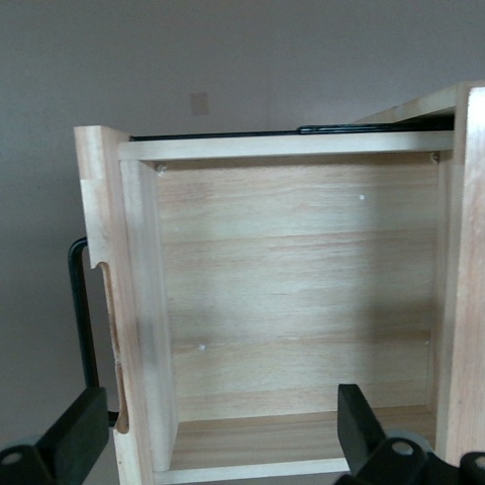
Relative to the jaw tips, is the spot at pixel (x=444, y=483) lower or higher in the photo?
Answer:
Lower
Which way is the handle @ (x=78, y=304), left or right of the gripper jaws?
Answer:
Left
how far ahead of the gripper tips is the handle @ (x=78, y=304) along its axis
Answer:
5.9 inches
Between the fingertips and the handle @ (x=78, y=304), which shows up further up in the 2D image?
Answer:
The handle @ (x=78, y=304)
